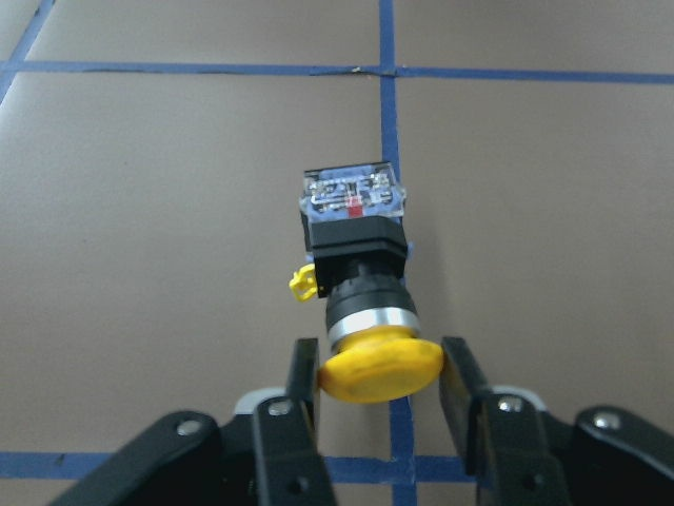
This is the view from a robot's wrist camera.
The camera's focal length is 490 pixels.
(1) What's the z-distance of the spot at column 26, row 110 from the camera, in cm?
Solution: 28.2 cm
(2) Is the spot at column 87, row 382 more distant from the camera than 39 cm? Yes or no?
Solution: no
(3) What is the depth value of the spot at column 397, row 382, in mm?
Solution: 137 mm
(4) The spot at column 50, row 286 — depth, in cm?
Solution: 22.3 cm
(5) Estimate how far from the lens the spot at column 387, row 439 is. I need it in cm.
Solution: 19.2 cm
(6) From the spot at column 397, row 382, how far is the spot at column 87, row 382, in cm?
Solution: 13.7 cm
